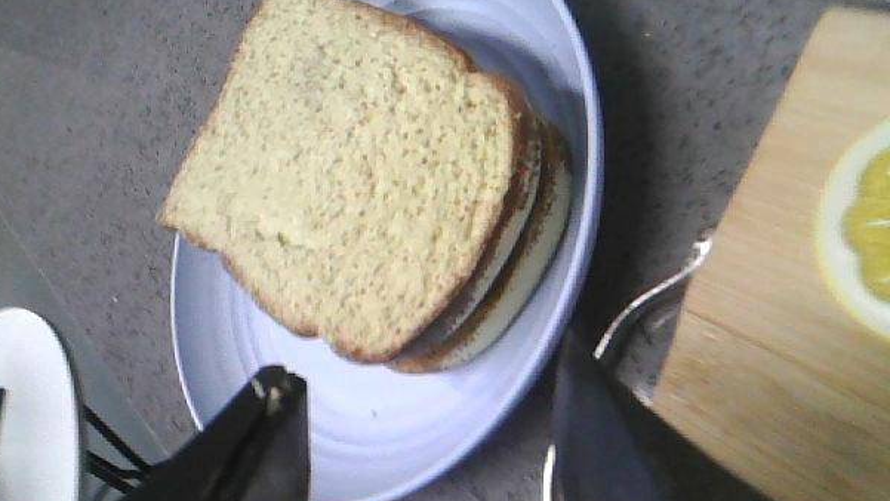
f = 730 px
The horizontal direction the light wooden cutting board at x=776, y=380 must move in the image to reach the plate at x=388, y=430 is left.
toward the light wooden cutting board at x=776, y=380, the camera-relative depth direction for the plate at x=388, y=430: closer
